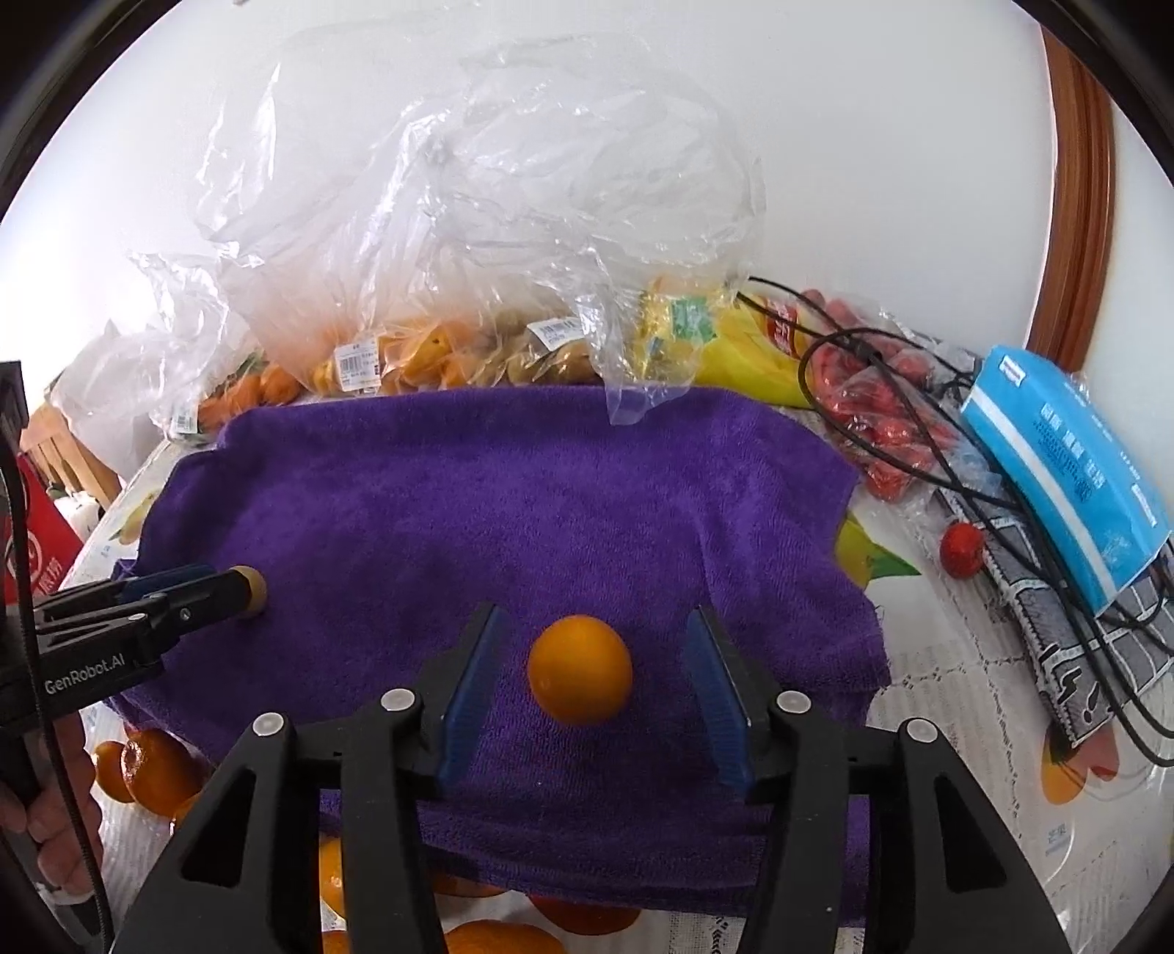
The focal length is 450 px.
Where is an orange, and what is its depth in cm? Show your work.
Location: (580, 664)
Edges: (527, 670), (632, 670)
Size in the image = 632 - 527 = 105 px
Actual size: about 3.1 cm
Distance = focal length * actual size / size in the image = 450 * 3.1 / 105 = 13.3 cm
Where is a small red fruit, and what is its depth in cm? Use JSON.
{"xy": [963, 544], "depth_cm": 16.1}
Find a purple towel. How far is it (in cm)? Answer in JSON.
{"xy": [381, 518], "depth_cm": 21.4}
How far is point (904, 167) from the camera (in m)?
0.238
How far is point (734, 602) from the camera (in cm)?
15.3
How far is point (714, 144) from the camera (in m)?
0.116
